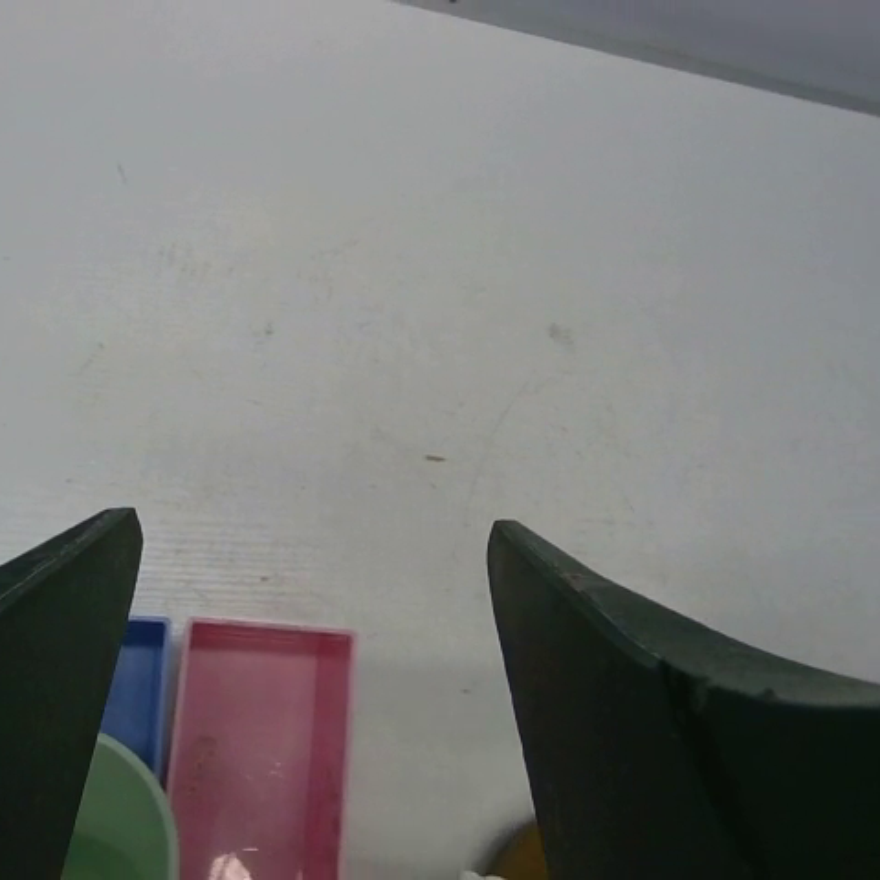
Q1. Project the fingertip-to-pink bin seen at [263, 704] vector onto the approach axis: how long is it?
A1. 4.8cm

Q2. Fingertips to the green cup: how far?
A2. 14.7cm

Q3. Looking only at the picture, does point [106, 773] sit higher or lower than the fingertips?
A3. Lower

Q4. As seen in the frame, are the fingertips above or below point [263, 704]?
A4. Above

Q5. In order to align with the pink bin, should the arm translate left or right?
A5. Left

